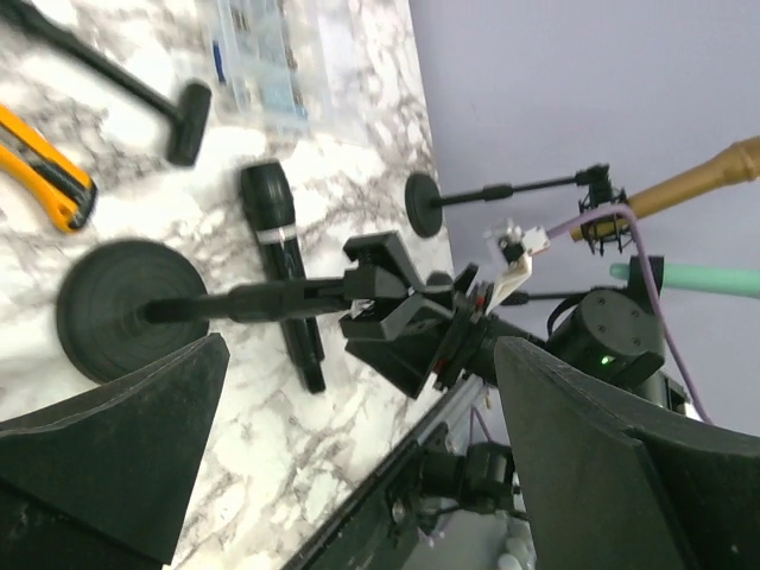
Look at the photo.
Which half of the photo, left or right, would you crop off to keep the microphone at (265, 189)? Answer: right
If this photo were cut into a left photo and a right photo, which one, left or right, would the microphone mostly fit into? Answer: left
